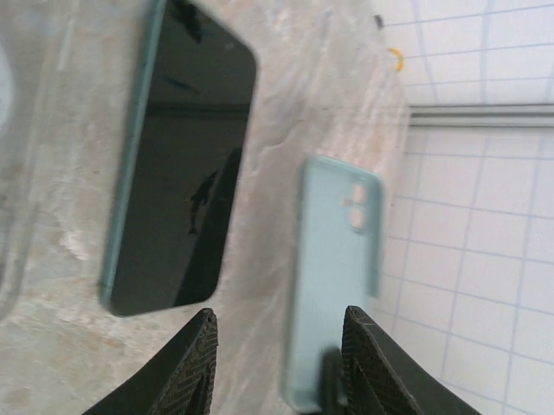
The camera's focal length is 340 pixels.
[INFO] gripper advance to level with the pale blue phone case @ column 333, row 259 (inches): 5
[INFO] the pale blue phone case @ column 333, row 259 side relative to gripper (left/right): right
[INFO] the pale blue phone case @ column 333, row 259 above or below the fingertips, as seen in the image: above
